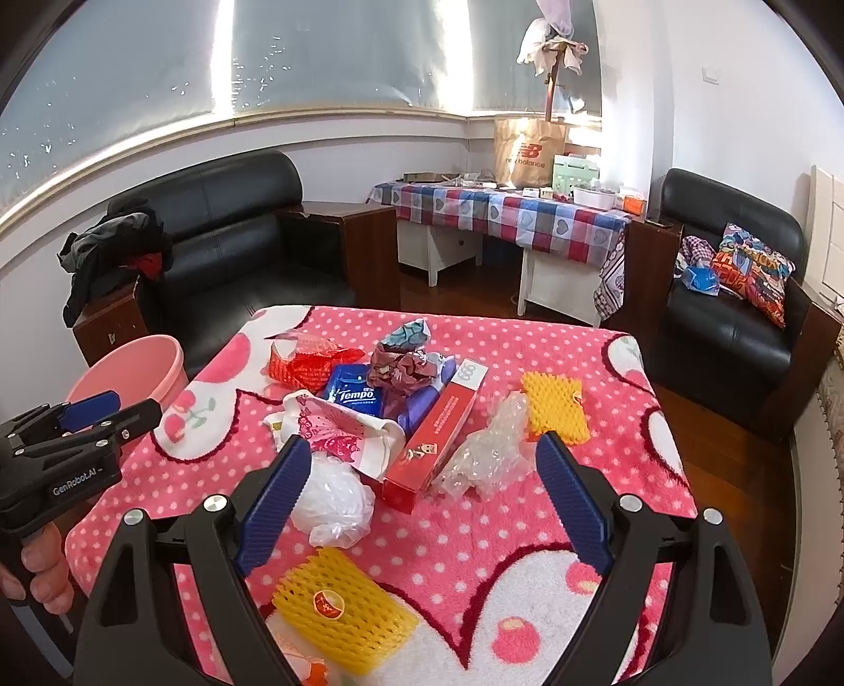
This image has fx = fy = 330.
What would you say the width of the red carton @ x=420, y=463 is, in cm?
Around 2.6 centimetres
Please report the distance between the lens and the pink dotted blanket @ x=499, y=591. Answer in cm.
Around 15.4 centimetres
